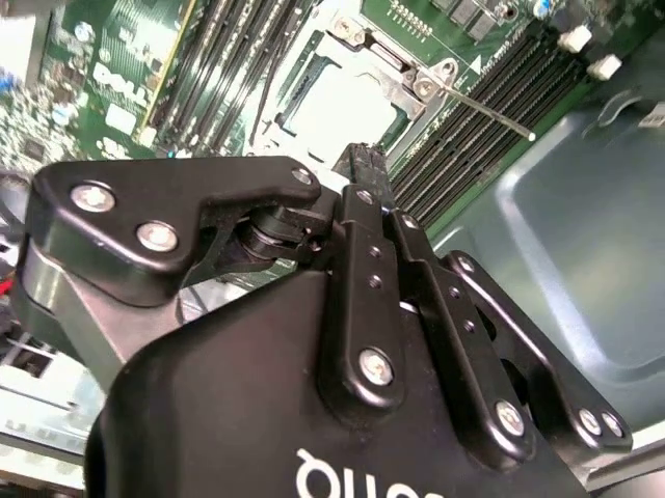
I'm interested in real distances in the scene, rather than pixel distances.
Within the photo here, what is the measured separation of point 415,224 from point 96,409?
225 mm

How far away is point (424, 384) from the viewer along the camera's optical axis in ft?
0.264

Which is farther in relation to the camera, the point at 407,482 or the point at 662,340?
the point at 662,340

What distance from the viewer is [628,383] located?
12.6cm

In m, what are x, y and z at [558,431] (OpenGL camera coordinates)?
(0.050, -0.040, -0.089)

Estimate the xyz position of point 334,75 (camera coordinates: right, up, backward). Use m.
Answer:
(0.002, 0.080, -0.190)

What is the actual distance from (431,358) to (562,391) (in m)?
0.034

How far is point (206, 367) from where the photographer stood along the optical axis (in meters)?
0.061

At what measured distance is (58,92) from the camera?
204mm

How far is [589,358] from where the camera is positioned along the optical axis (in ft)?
0.460

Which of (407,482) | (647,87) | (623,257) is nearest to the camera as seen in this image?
(407,482)

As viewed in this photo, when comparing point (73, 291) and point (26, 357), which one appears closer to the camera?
point (73, 291)

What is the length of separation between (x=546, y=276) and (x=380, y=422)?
13.6 centimetres

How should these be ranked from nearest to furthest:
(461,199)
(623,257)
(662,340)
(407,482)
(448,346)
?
(407,482), (448,346), (662,340), (623,257), (461,199)

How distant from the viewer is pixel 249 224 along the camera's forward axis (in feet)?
0.372

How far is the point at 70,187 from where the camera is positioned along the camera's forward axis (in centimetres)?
7.0

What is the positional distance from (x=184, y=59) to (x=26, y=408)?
224 millimetres

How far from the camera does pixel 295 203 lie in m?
0.114

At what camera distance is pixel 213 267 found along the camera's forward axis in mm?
103

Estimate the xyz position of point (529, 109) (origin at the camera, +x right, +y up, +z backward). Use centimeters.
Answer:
(9.8, 6.8, -20.1)

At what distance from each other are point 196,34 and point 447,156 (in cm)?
13.6

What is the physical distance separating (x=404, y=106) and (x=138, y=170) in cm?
14.5

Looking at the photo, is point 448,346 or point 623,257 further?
point 623,257
